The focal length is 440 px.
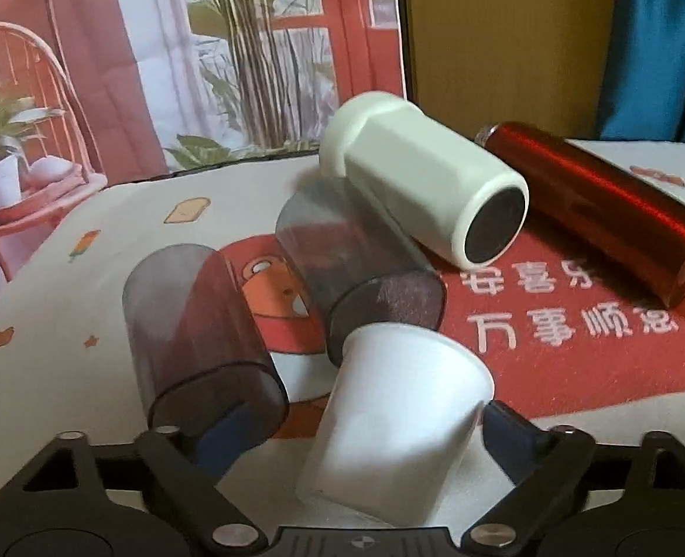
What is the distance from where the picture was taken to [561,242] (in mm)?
287

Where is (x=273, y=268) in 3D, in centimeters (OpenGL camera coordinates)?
(-4.9, 0.7, -30.7)

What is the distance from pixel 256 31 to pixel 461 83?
29.7 cm

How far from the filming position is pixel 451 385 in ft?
0.481

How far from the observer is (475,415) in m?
0.150

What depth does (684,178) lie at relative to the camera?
0.342 metres

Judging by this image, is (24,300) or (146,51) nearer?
(24,300)

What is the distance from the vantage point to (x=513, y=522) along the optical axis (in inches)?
2.32

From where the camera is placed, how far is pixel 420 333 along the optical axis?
0.506 ft

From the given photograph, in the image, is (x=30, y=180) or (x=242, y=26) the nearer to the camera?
(x=242, y=26)

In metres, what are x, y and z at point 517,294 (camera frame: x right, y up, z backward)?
(0.107, -0.009, -0.254)

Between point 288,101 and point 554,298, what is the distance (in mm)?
503

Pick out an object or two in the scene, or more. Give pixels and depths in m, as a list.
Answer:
- small white paper cup (401,421): 0.139 m

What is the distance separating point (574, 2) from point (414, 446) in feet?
1.683

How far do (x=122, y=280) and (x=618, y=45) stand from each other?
0.544 meters

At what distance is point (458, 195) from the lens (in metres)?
0.236

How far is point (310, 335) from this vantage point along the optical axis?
250 mm

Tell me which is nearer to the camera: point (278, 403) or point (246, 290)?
point (278, 403)
